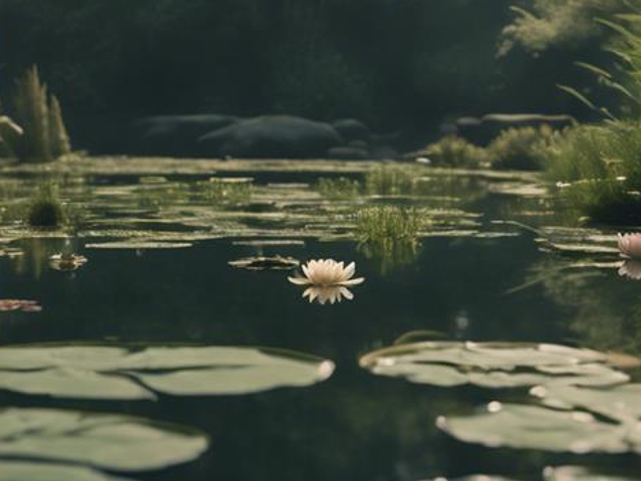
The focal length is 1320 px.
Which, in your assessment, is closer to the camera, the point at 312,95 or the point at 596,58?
the point at 596,58

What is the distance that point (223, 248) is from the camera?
7.05 meters

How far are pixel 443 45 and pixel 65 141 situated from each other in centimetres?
1571

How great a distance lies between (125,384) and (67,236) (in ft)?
15.1

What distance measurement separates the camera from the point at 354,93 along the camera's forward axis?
33.0 meters

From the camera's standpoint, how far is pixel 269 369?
11.2 ft

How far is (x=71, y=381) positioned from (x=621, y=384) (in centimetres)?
133

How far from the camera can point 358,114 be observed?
33150 mm

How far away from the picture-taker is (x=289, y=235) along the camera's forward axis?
25.5ft

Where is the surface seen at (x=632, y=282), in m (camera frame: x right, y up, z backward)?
(1.31, -0.18, -5.66)

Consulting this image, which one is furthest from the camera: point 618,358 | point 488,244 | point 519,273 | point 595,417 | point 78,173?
point 78,173

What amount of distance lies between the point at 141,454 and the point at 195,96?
32110 mm

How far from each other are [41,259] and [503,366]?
133 inches

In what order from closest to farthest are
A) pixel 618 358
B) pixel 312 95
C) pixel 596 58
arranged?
1. pixel 618 358
2. pixel 596 58
3. pixel 312 95

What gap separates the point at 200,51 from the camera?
34.0m

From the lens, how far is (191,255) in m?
6.65

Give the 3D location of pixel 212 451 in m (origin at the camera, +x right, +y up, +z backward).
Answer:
(-0.21, -0.42, -2.63)

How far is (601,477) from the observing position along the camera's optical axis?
2.36 metres

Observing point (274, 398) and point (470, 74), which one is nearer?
point (274, 398)

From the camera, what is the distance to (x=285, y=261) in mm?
6069

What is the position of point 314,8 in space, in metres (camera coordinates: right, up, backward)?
(-0.17, 6.06, -34.64)

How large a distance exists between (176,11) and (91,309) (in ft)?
95.7

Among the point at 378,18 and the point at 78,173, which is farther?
the point at 378,18
